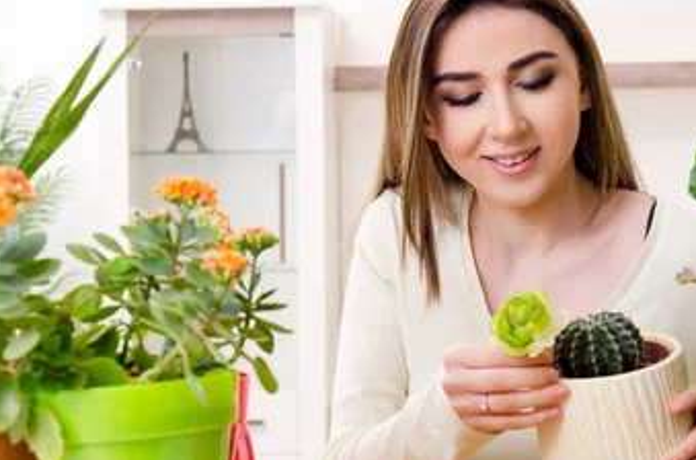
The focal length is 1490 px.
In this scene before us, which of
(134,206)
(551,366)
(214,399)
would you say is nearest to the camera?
(214,399)

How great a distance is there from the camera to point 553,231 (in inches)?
90.8

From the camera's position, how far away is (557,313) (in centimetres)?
147

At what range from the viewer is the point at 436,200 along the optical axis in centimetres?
232

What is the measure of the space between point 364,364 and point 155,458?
3.74 feet

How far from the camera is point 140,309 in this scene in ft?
3.90

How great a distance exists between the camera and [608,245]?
229cm

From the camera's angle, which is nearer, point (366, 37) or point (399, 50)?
point (399, 50)

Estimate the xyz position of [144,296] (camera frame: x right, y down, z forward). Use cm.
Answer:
(-16, 5, 120)

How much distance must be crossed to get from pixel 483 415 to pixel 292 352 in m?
2.57

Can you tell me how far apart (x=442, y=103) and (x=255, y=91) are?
2164 mm

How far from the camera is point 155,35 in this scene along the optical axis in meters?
4.18

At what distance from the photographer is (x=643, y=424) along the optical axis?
4.85 feet

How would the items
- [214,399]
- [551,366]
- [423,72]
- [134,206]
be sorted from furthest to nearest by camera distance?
[134,206] → [423,72] → [551,366] → [214,399]

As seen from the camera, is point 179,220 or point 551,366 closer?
point 179,220

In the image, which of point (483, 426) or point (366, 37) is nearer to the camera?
point (483, 426)

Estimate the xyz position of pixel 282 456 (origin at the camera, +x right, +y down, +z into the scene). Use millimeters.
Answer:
(-181, 625, 4085)

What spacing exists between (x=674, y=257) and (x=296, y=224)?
211cm

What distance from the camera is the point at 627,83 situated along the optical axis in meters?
4.11

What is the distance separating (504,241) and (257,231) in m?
1.11

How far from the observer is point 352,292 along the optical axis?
2348 mm

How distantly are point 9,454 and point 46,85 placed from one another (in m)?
3.39

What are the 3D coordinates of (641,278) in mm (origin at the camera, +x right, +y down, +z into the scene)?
(436, 72, 2202)
